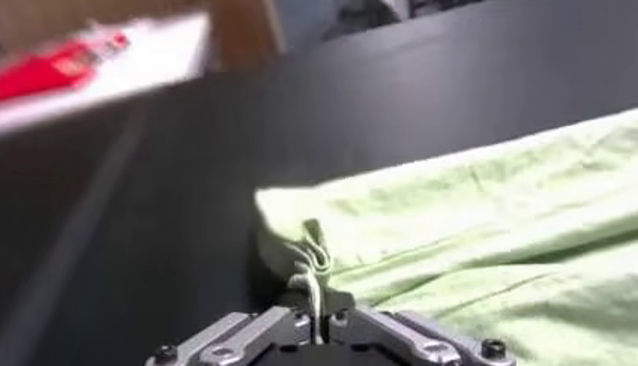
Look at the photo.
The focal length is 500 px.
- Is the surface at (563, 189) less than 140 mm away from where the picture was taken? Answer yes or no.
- no
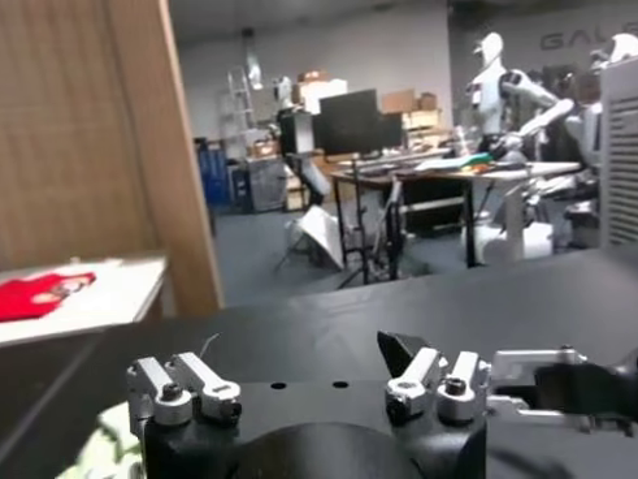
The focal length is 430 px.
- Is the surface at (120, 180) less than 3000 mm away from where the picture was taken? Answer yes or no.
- yes
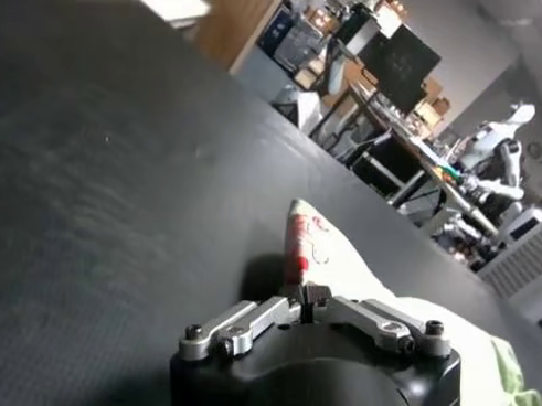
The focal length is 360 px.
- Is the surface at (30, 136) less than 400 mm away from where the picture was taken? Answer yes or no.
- yes
